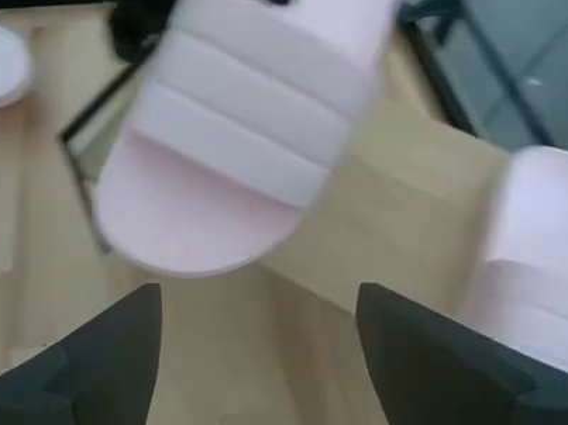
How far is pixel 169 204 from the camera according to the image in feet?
0.657

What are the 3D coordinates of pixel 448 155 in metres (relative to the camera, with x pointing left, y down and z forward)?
(-0.131, -0.046, 0.391)

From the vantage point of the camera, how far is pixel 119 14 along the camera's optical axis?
0.856 feet

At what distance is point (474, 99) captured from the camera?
6.223ft

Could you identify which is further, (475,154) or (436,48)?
(436,48)

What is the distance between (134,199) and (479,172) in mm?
291

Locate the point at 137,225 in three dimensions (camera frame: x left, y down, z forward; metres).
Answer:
(0.066, 0.006, 0.198)

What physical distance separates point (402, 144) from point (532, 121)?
1726 millimetres

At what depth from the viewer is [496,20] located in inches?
86.13

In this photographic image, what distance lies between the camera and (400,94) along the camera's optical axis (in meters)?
0.624

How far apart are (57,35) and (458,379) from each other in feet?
2.217

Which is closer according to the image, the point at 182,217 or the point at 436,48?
the point at 182,217

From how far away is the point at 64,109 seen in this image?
532mm

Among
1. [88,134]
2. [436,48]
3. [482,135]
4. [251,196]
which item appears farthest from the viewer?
[436,48]

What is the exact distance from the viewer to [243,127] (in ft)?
0.628

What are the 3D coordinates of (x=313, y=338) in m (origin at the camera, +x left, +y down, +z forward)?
(-0.026, 0.119, 0.436)

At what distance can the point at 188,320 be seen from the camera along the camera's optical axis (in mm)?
423

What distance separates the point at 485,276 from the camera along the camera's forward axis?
0.298 metres

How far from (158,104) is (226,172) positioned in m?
0.040

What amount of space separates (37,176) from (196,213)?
14.36 inches

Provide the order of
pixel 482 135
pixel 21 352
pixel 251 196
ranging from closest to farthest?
1. pixel 251 196
2. pixel 21 352
3. pixel 482 135

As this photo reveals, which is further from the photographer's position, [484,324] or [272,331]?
[272,331]

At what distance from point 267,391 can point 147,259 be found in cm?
25.0
